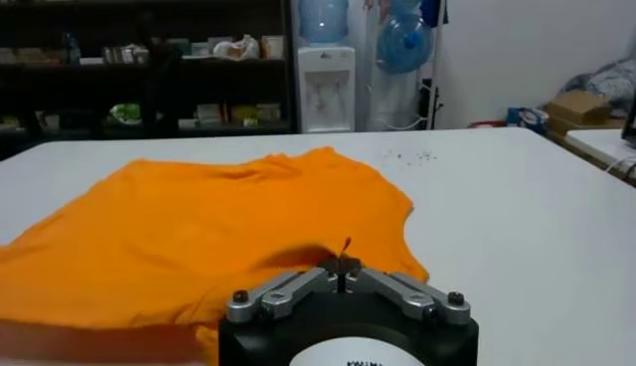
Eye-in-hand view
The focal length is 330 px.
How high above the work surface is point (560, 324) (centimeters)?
0.0
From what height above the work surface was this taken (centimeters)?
25.9
